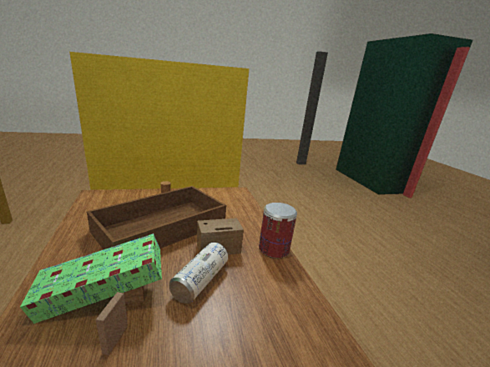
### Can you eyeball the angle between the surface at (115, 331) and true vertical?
around 0°

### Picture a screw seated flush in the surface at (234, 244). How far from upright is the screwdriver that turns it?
around 90°

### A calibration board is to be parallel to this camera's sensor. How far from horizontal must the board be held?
around 69°

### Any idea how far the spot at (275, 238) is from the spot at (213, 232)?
around 13.7 cm

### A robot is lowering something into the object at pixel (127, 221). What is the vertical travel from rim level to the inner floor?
around 5.1 cm

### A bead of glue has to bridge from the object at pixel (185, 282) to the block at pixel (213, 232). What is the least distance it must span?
around 0.8 cm

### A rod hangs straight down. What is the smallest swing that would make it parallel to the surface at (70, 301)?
around 0°

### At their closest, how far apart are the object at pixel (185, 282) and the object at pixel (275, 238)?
around 9.6 cm

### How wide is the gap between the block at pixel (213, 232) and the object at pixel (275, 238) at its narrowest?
around 4.5 cm

